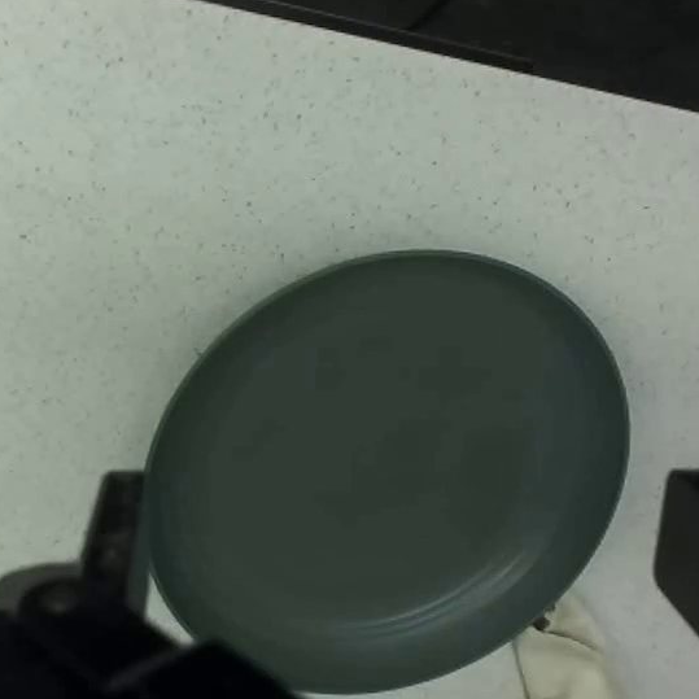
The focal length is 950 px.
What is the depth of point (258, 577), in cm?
52.0
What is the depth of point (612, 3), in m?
1.325
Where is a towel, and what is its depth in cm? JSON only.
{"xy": [564, 671], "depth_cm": 56.8}
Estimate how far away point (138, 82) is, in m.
0.411
